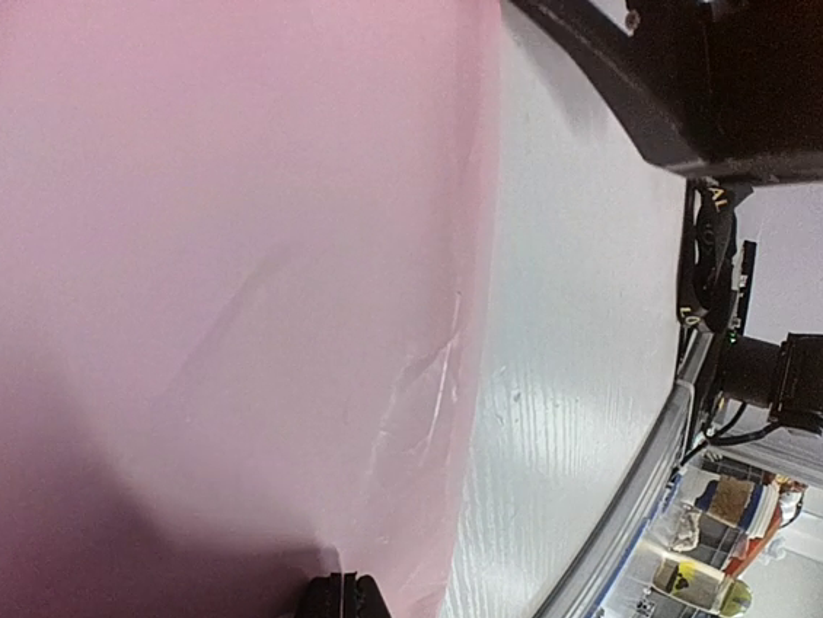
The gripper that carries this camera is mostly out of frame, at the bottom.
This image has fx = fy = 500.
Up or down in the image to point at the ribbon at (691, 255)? up
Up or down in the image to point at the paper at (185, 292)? up
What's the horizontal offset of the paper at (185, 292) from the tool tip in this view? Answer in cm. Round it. left 2
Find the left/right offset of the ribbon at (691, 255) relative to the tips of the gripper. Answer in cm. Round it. right 21
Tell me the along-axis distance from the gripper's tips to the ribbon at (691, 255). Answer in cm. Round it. 19
